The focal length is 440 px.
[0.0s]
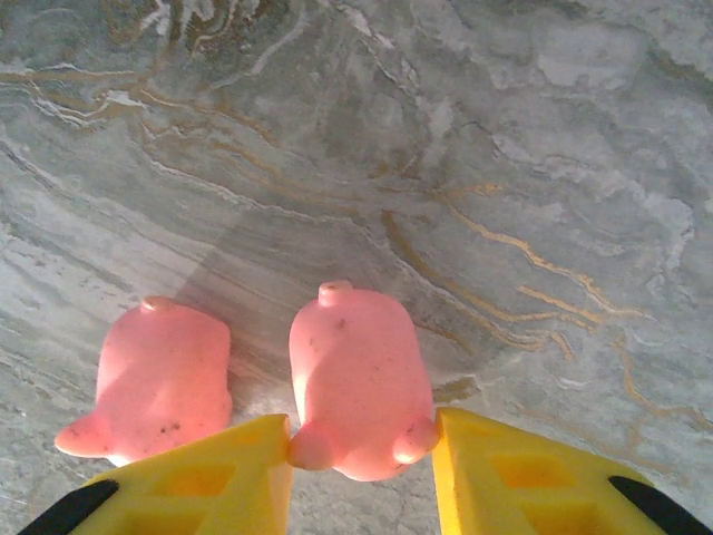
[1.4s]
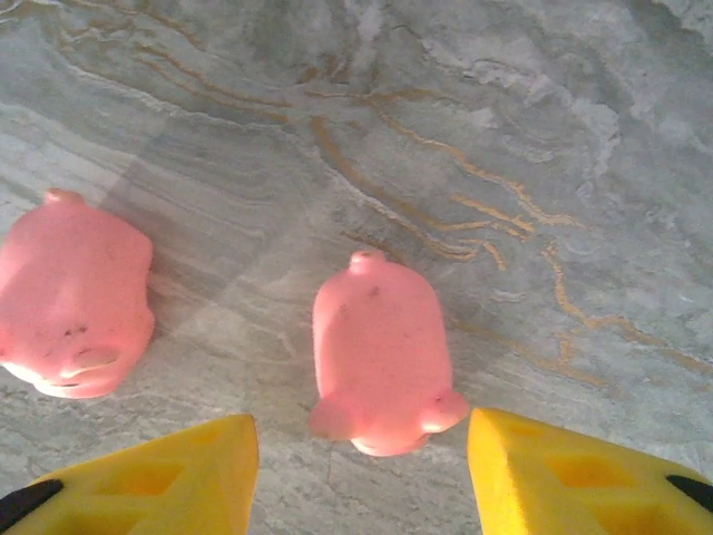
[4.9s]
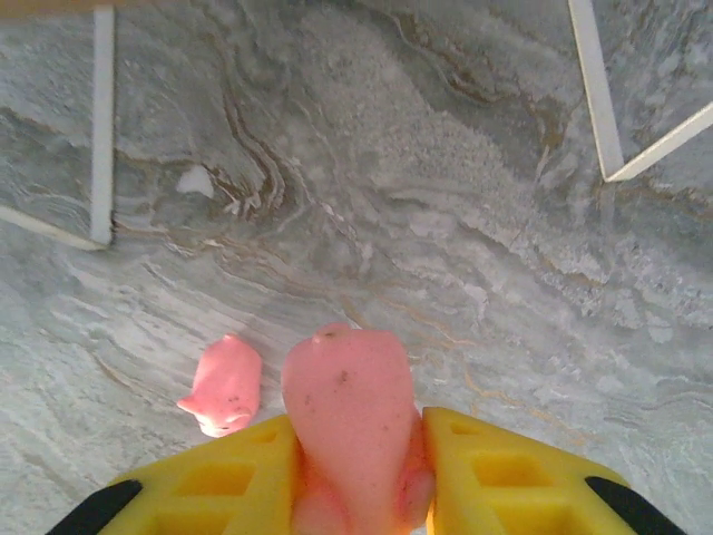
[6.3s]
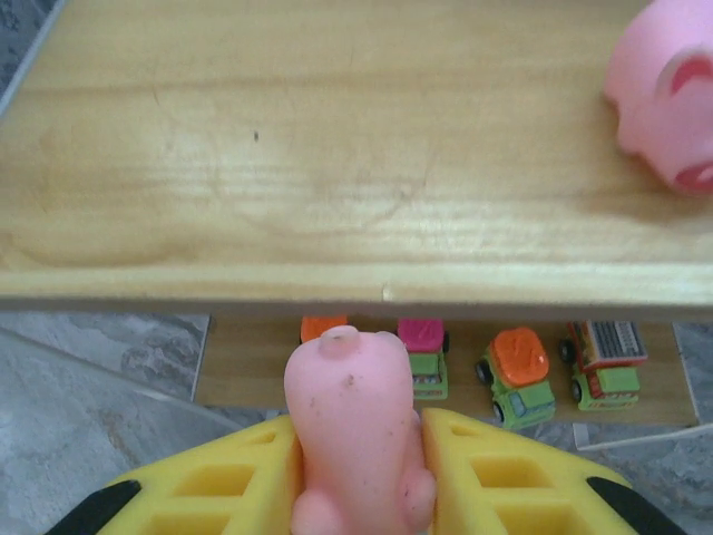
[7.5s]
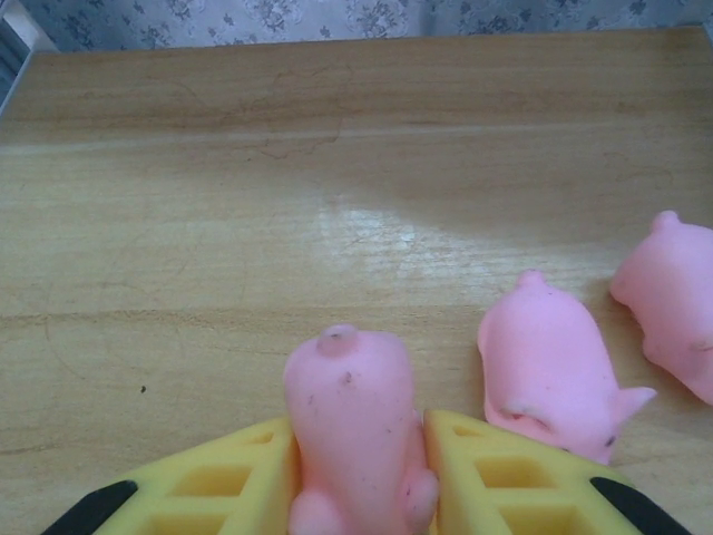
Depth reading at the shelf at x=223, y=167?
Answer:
15.9 cm
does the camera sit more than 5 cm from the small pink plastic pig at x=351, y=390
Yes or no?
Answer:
yes
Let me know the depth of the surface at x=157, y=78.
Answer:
18.2 cm
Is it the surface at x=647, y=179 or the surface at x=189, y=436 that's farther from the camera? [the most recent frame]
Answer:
the surface at x=647, y=179
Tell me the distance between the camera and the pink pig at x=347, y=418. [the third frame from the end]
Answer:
7.4 cm
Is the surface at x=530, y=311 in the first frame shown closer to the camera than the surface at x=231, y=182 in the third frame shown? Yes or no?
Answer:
yes
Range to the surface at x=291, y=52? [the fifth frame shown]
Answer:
18.4 cm
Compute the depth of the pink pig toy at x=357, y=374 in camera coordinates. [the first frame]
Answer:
8.0 cm
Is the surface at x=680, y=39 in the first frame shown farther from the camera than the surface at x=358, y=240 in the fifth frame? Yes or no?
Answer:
no
